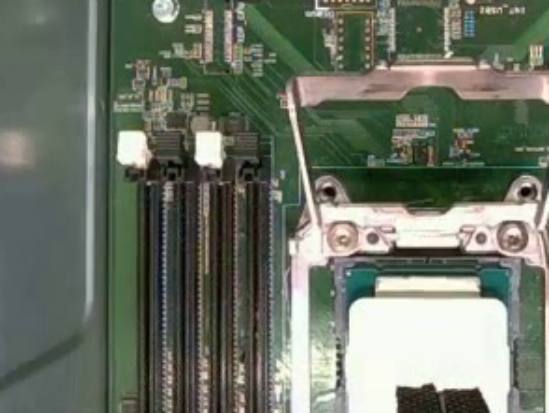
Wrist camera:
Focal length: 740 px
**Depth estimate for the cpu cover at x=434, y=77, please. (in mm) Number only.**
194

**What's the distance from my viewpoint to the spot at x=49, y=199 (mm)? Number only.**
194

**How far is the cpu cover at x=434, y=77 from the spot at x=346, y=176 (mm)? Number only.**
37

